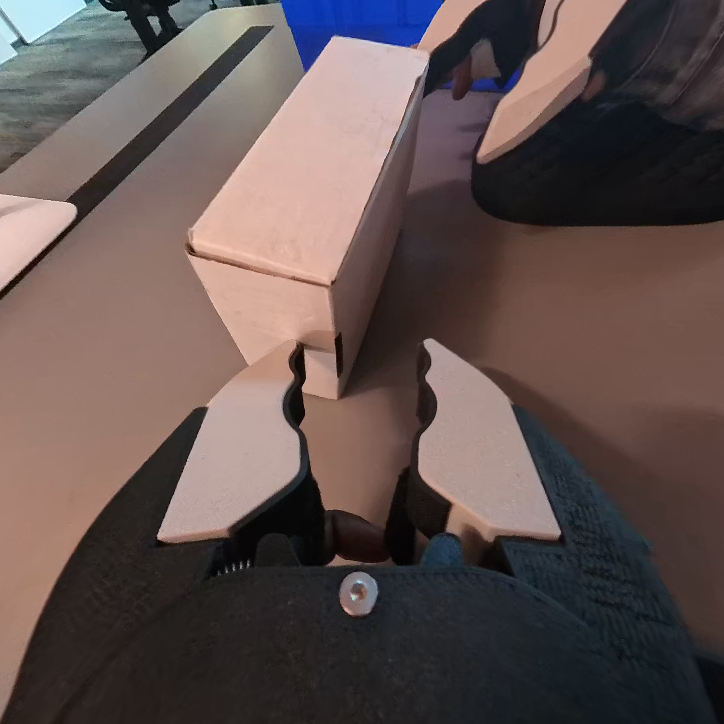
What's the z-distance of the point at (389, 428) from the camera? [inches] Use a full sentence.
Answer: Along the camera's viewing axis, the point at (389, 428) is 7.2 inches out.
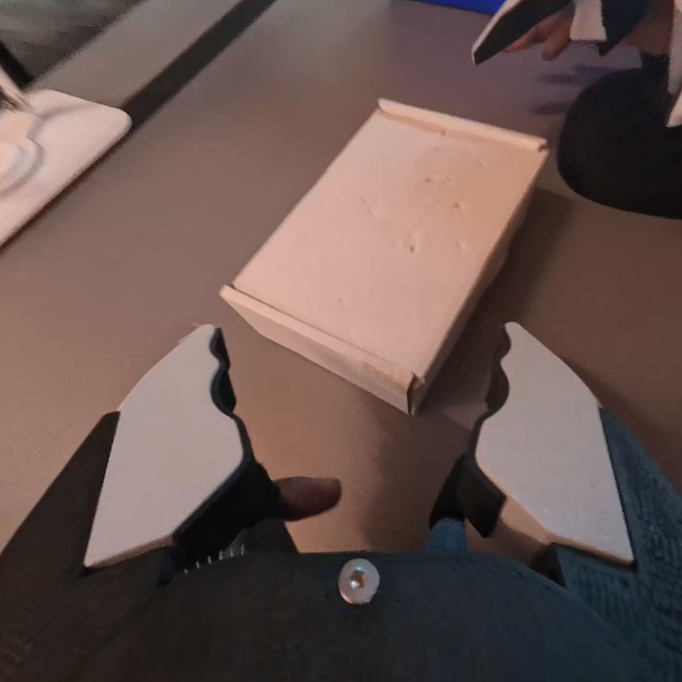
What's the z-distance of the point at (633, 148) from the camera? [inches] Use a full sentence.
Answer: Along the camera's viewing axis, the point at (633, 148) is 8.2 inches out.
